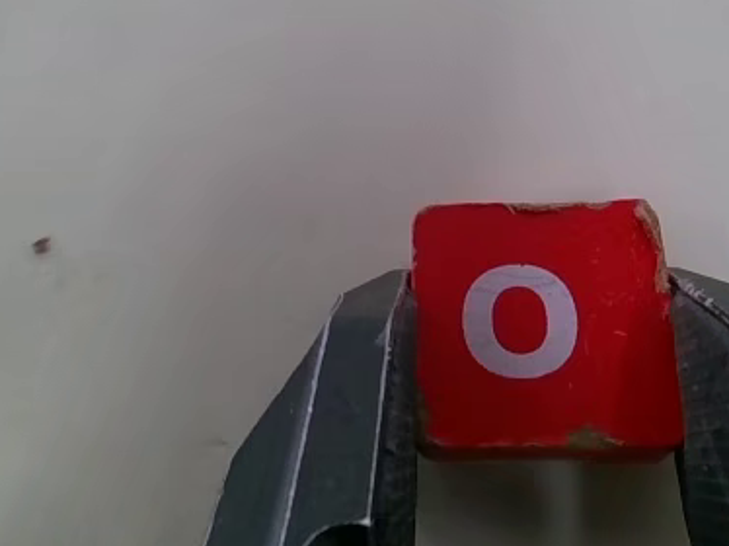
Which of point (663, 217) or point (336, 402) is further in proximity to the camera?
point (663, 217)

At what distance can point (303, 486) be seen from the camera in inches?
2.54

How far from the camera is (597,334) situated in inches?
3.64

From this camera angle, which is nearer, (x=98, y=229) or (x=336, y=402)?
(x=336, y=402)

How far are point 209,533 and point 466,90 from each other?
0.283 ft

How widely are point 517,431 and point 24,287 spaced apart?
0.254ft

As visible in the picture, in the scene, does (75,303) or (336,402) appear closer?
(336,402)

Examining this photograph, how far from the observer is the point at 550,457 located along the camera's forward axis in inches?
3.57

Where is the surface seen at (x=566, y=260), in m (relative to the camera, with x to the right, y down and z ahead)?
(0.026, -0.002, 0.097)

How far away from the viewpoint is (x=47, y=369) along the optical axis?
113 mm

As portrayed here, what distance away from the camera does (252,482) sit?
6.6 centimetres

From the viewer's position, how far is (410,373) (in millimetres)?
89

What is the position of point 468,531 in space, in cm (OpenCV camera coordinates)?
(1.3, 3.2, 9.5)

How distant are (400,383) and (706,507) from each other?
34 millimetres

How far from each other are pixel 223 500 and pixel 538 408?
4.1 centimetres

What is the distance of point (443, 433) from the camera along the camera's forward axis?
9.2 centimetres

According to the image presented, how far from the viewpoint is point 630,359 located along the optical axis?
0.297 feet

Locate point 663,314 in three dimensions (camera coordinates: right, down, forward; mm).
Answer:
(36, 5, 92)

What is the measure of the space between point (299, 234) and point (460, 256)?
2.8 cm

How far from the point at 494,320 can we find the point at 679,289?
2.3cm

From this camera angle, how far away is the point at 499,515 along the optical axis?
0.315ft
